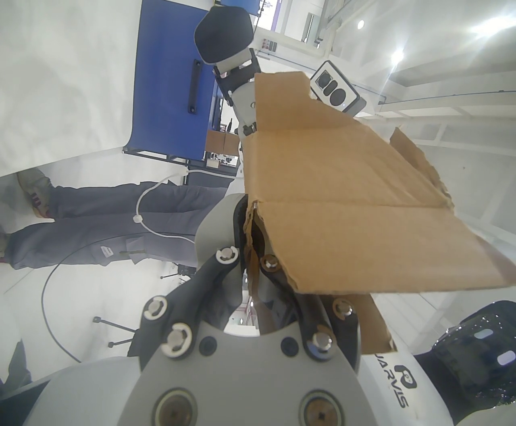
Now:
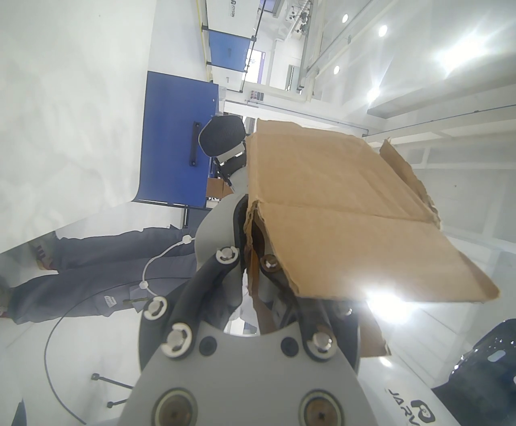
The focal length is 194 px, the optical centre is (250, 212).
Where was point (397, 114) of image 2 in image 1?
[419, 83]
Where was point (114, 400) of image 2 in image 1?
[115, 340]
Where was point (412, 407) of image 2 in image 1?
[395, 371]
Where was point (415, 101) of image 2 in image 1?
[439, 71]
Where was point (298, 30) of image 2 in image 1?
out of view
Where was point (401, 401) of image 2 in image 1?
[385, 364]
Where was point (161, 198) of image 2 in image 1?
[158, 148]
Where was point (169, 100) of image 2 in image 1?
[167, 31]
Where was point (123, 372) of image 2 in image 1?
[125, 316]
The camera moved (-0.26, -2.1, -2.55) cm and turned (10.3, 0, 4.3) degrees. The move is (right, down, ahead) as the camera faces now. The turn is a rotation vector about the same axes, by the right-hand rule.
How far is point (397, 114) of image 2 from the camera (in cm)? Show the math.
In image 1: (419, 83)
Lens distortion: too large to triangulate
Estimated depth ≈ 493.8 cm
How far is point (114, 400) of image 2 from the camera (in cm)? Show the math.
In image 1: (115, 340)
Lens distortion: too large to triangulate
Estimated depth ≈ 175.1 cm
